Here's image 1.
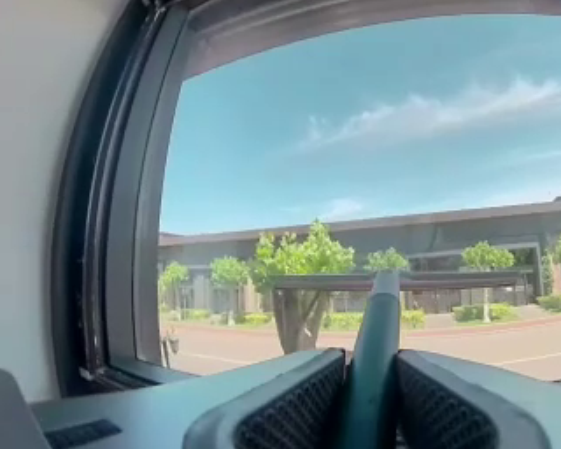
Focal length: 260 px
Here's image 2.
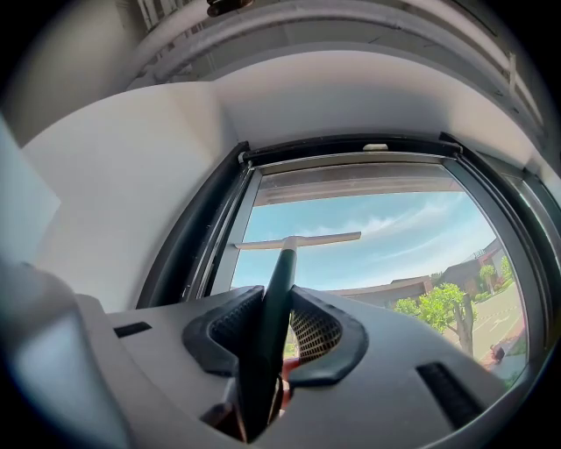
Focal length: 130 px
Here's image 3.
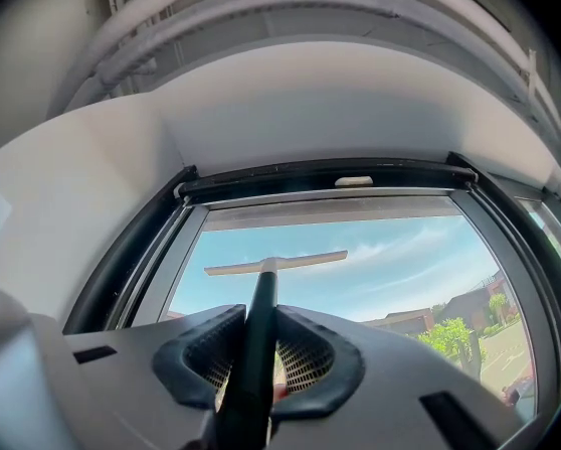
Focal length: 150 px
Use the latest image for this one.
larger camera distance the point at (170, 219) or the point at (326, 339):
the point at (170, 219)
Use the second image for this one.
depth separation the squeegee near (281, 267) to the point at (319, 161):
11.7 inches
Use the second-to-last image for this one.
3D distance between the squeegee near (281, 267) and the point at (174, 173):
10.9 inches
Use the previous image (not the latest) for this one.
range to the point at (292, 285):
4.2 inches
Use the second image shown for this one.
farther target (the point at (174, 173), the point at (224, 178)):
the point at (224, 178)
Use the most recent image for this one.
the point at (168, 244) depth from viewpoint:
10.2 inches
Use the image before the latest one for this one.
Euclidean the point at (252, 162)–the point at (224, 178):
4.5 inches
